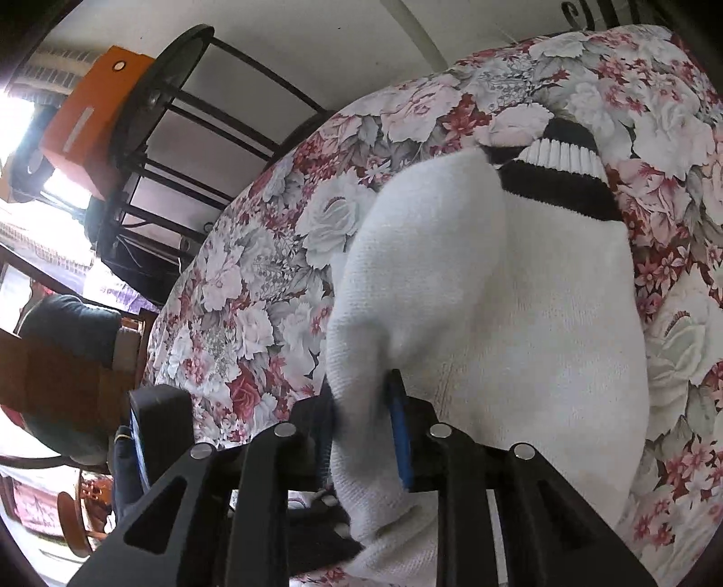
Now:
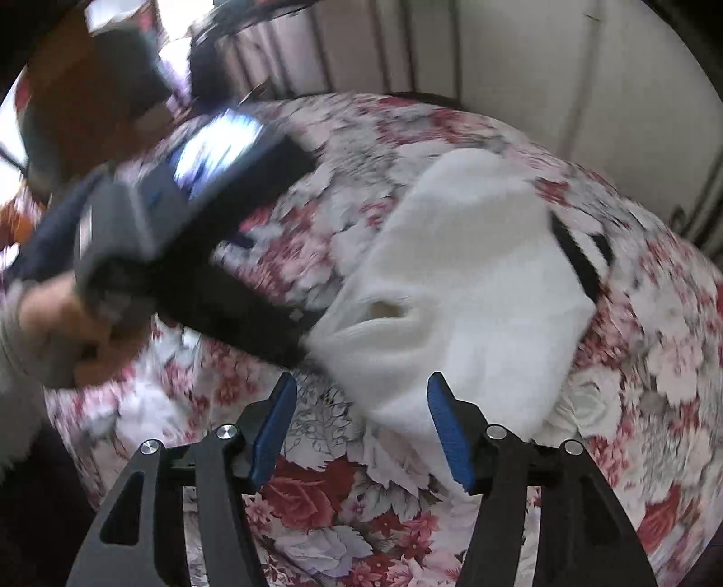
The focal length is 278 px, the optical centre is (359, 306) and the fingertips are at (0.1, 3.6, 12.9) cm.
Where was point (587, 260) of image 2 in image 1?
[571, 175]
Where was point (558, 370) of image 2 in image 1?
[635, 350]
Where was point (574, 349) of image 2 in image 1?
[635, 298]
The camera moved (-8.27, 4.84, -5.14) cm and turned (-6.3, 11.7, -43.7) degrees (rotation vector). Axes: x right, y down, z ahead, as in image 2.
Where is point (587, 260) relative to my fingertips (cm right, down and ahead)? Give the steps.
Match in image 1: (571, 175)
Lens distortion: too large to triangulate
Estimated depth ≈ 21.1 cm
Right of the camera ≈ 23.4 cm
Down from the camera ≈ -4.8 cm
From the fingertips = (right, down, depth) - fingertips = (23.4, -4.8, 21.1) - (0.1, 3.6, 12.9) = (23.3, -8.4, 8.2) cm
Between the fingers? no
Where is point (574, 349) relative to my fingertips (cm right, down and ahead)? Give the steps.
Match in image 1: (635, 298)
Lens distortion: too large to triangulate
Estimated depth ≈ 17.6 cm
Right of the camera ≈ 17.6 cm
Down from the camera ≈ 3.5 cm
From the fingertips = (right, down, depth) - fingertips = (17.6, 3.5, 17.6) - (0.1, 3.6, 12.9) = (17.5, -0.1, 4.7) cm
Between the fingers? no
